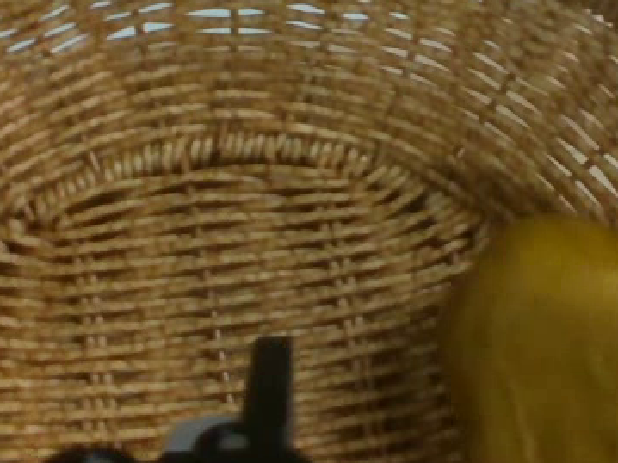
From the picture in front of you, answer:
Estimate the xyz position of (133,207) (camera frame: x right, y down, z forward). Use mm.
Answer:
(-44, -6, 260)

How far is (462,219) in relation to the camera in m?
0.255

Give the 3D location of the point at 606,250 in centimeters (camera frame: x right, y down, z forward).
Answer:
(5.7, 0.4, 20.0)

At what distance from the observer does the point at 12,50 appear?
23.9 centimetres

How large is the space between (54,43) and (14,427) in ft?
0.293

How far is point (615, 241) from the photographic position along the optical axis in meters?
0.202

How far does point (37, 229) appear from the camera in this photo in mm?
260

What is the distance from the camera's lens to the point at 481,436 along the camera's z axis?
0.197 m

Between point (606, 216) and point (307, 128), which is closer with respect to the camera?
point (606, 216)

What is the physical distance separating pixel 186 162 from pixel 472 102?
73 millimetres

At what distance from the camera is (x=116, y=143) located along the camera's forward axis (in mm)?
260

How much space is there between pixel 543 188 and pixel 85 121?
0.366 ft

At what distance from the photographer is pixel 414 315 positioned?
25.0 centimetres

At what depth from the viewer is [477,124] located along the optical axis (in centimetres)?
24.6

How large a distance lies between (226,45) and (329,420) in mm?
93

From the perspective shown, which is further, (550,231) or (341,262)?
(341,262)

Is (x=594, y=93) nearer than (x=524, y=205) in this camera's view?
Yes

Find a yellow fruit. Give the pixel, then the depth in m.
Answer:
(591, 396), 0.188 m
